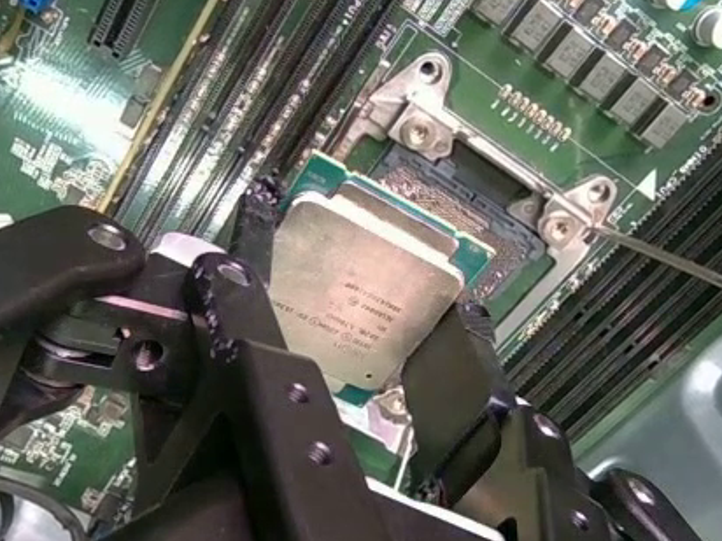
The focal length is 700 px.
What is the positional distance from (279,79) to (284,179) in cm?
2.5

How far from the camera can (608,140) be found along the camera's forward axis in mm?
184

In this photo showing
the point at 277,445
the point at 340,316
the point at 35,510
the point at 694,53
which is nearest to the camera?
the point at 277,445

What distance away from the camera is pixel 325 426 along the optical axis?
84 mm

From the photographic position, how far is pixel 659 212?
19.4cm

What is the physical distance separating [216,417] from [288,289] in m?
0.063

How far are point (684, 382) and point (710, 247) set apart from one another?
45 millimetres

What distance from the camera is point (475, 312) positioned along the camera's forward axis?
0.158 metres

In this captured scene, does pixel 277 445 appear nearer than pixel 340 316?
Yes

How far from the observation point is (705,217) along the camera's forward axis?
193 mm

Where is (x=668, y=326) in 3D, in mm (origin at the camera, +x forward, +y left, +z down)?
(209, -90, 17)

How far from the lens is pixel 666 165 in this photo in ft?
0.616

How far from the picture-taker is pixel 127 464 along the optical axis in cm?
22.8

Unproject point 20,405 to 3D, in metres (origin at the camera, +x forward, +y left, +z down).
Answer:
(0.098, 0.050, 0.020)

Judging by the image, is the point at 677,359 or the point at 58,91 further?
the point at 677,359

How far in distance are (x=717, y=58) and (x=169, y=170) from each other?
137 millimetres

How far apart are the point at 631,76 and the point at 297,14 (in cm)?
8.0

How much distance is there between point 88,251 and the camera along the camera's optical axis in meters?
0.099

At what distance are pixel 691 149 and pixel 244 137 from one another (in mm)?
114

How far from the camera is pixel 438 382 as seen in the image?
0.479 feet

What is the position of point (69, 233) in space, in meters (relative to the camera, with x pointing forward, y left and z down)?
(0.100, 0.043, -0.005)

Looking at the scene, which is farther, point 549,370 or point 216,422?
point 549,370

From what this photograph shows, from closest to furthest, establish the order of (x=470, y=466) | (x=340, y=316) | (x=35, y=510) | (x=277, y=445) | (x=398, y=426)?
(x=277, y=445)
(x=470, y=466)
(x=340, y=316)
(x=398, y=426)
(x=35, y=510)
